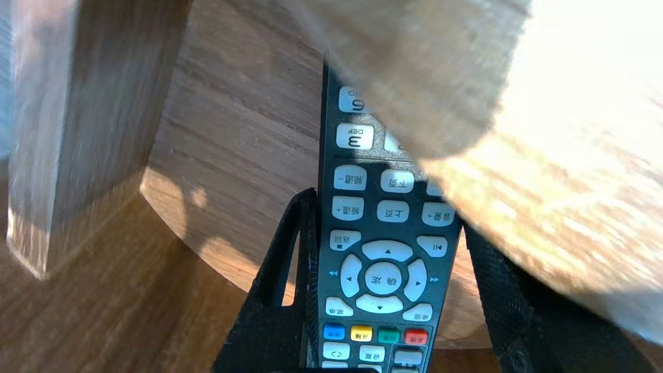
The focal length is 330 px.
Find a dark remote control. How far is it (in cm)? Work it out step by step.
Pixel: (386, 248)
Endpoints: (320, 219), (459, 220)
Size in pixels = √((459 − 320)² + (220 − 219)²) = 139 px
Actual size ≈ 4.3 cm
Depth = focal length × actual size ÷ size in pixels = 330 × 4.3 ÷ 139 = 10.2 cm
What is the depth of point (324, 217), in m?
0.10
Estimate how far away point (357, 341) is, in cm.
11.7
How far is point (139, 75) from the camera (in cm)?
11.7
